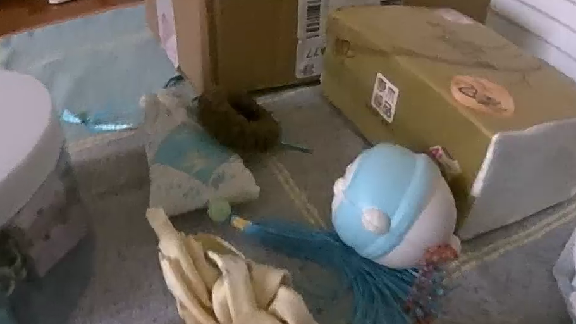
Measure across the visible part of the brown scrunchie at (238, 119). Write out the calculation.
Physical size ≈ 4.4 cm
Opposite edges: (202, 93), (272, 151)
Size in pixels = √((272 − 202)² + (151 − 93)²) = 91 px
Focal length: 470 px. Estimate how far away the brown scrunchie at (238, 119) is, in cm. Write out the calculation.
Distance = focal length × physical size ÷ size in pixels = 470 × 4.4 ÷ 91 = 22.7 cm
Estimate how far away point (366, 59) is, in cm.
22.0
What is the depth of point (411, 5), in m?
0.263
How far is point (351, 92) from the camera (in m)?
0.241
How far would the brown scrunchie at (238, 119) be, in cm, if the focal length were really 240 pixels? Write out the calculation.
Distance = focal length × physical size ÷ size in pixels = 240 × 4.4 ÷ 91 = 11.6 cm
